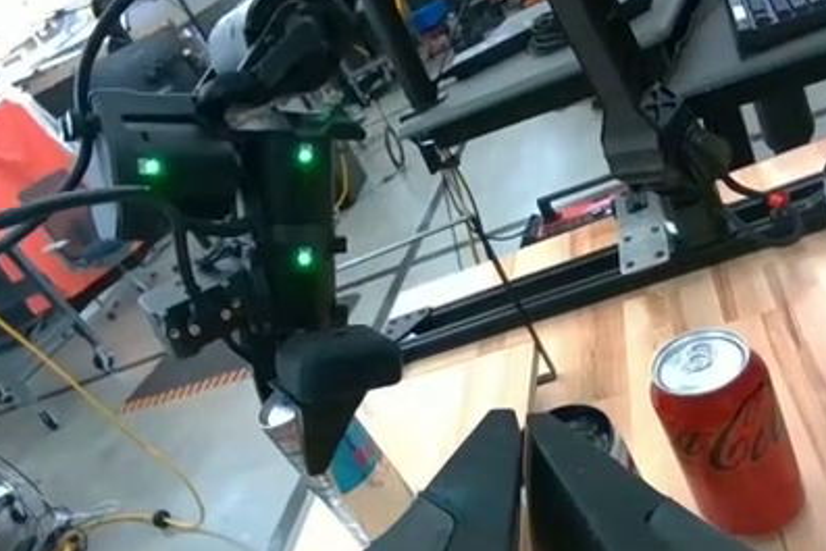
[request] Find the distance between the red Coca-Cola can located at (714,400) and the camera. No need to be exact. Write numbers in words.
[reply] Thirty-six centimetres.
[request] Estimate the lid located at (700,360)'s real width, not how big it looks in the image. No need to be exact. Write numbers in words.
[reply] Five centimetres.
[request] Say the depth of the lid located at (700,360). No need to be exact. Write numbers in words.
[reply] Thirty-eight centimetres.
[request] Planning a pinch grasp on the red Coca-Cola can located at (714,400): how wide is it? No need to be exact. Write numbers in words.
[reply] Six centimetres.
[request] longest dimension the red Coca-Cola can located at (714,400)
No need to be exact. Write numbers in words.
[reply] Thirteen centimetres.
